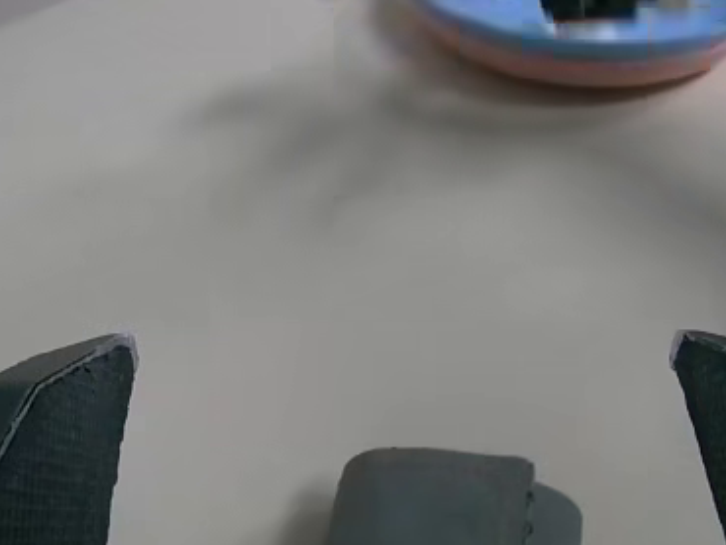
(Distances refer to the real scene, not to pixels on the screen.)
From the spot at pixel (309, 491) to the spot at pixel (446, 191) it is 0.15 meters.
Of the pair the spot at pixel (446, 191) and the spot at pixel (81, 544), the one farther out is the spot at pixel (446, 191).
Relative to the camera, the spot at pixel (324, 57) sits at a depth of 0.41 meters.
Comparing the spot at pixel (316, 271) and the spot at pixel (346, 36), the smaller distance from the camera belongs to the spot at pixel (316, 271).
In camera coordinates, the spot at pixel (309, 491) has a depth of 0.22 meters.
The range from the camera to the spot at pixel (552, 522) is 0.19 meters.
